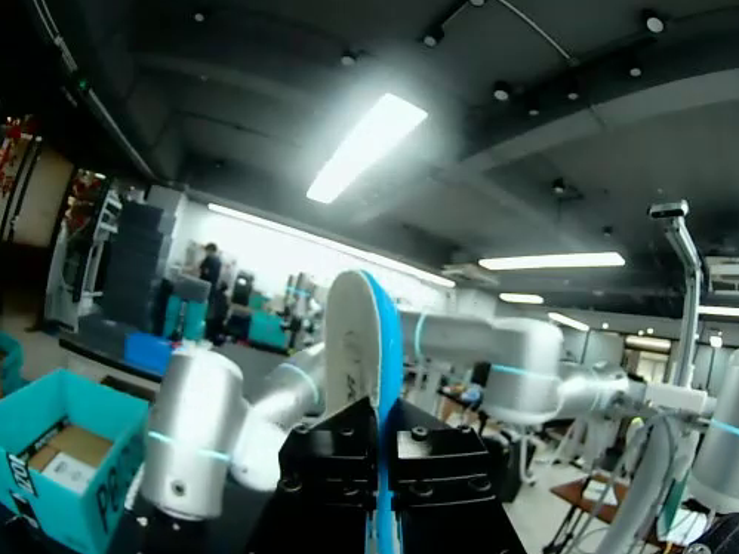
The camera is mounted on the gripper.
Is the spot at 634,294 in front of the spot at 418,48, as seen from the camera?
no

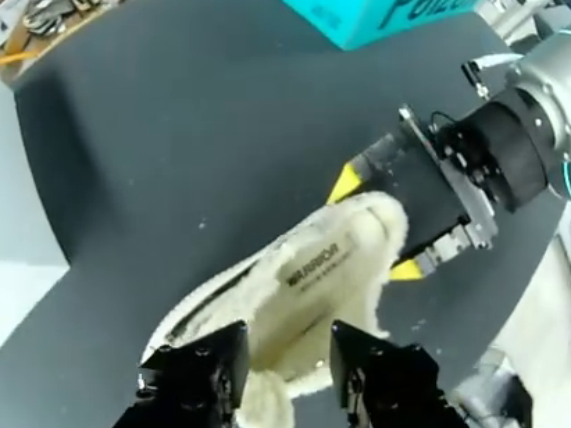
Is the spot at 161,366 in front of the spot at 260,96, as seen from the camera?
yes

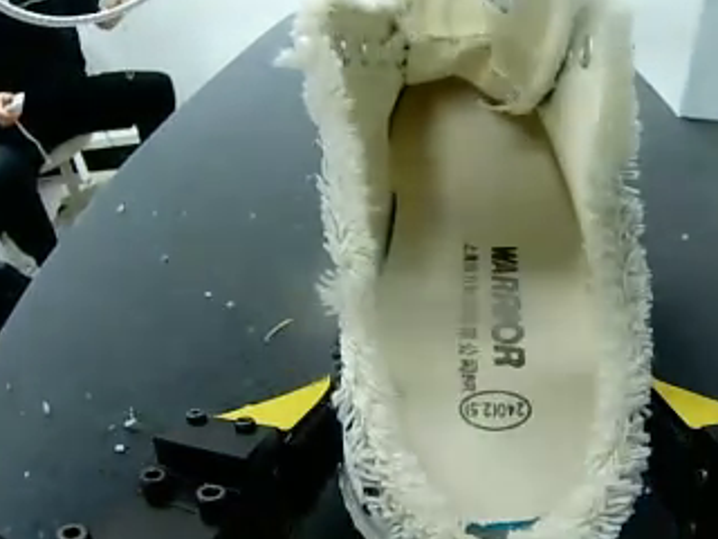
Is the spot at 120,284 in front of the spot at 198,174, as seen from the camera?
yes

